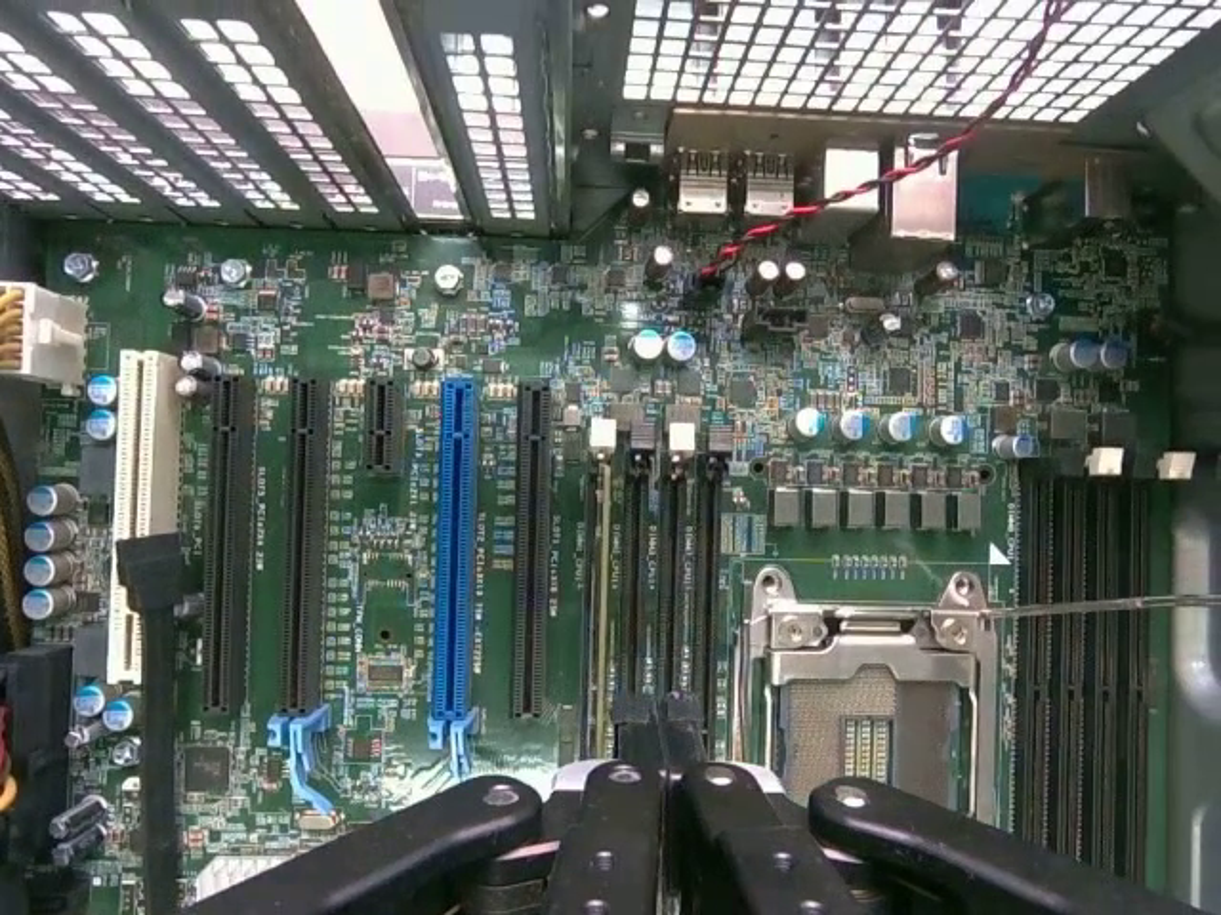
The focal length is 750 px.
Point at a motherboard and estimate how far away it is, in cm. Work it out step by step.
Pixel: (485, 487)
Edges: (72, 569), (1165, 558)
Apparent size = sqrt((1165 - 72)^2 + (569 - 558)^2) = 1093 px
Physical size: about 31.0 cm
Distance = focal length * physical size / apparent size = 750 * 31.0 / 1093 = 21.3 cm
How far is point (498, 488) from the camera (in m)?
0.21
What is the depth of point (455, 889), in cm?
9.2
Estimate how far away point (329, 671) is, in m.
0.21
